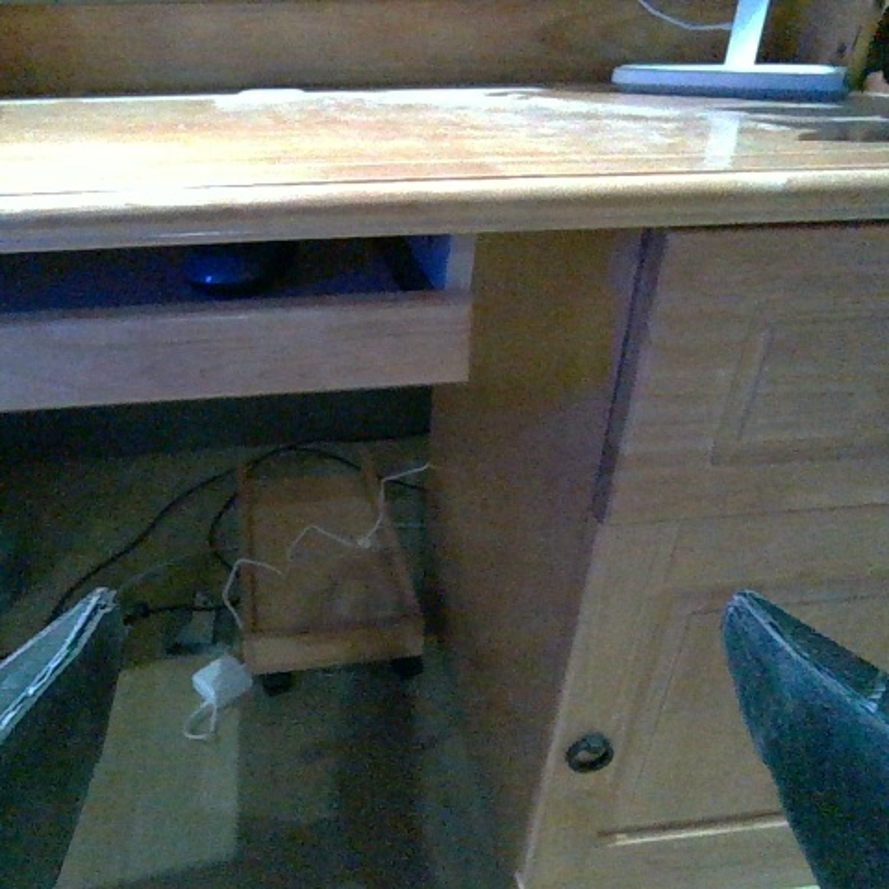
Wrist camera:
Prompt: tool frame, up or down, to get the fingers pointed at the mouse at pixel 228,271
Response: down

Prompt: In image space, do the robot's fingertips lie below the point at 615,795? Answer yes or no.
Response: no

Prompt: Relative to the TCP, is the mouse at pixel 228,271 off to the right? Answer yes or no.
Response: no

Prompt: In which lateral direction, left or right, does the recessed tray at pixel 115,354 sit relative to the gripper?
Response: left

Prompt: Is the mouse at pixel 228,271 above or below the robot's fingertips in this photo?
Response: above

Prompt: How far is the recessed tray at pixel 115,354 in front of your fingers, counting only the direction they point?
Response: 26.6 cm

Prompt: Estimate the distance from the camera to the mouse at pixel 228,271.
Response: 36.9 cm

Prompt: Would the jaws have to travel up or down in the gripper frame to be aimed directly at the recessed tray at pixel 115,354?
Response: down

